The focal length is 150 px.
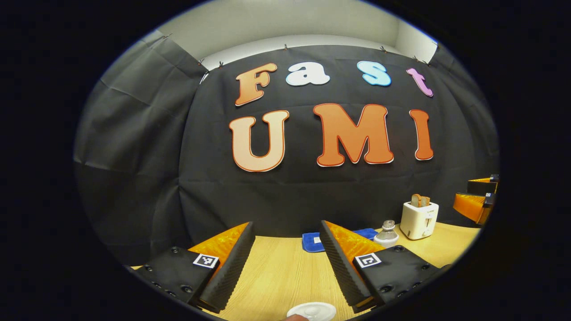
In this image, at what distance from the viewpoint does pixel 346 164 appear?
1.880 ft

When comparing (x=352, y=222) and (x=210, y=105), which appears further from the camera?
(x=210, y=105)

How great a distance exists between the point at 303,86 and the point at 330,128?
31.2 centimetres

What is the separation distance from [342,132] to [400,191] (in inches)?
16.62

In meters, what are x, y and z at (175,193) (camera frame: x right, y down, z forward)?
(-0.619, 0.192, 0.609)

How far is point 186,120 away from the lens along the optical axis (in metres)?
0.695

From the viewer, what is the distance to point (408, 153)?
463 mm

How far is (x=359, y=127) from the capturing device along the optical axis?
0.558 m

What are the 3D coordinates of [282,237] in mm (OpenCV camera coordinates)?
(-19, 455, 670)

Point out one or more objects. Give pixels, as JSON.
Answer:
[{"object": "probably closed teacup lid", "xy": [312, 311]}]

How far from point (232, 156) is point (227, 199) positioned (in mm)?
256

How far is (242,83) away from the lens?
2.329 ft

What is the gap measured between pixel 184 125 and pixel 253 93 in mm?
473

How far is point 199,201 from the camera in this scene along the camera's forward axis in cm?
67.1

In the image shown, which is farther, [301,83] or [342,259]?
[301,83]

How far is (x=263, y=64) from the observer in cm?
70.4

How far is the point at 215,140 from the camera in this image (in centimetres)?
69.4

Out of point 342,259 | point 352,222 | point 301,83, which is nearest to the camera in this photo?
point 342,259
